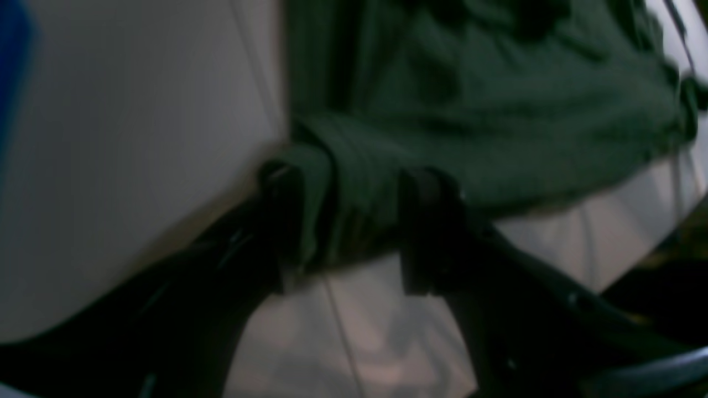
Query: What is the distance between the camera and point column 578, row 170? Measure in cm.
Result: 25.2cm
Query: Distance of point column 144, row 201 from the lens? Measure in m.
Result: 0.144m
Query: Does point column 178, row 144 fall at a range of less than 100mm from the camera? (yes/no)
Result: no
